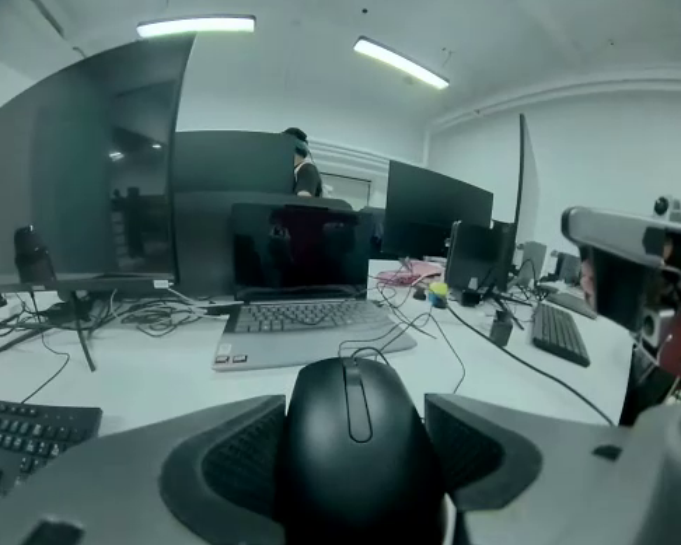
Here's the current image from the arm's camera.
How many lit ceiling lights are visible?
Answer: There are two lit ceiling lights.
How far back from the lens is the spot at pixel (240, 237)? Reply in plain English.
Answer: It's 42.5 cm away.
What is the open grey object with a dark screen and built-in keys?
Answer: It is a laptop.
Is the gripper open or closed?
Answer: Closed around an object.
